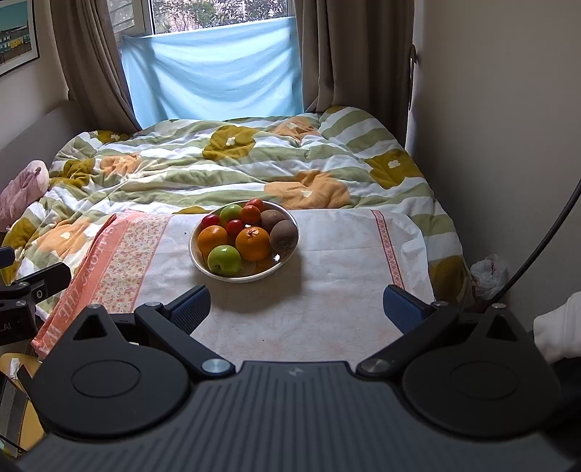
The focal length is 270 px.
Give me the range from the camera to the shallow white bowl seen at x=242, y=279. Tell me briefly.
About 16.1 inches from the camera.
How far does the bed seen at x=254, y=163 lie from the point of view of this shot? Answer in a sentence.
It's roughly 40.4 inches from the lens.
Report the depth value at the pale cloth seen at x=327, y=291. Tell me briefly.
About 16.8 inches.
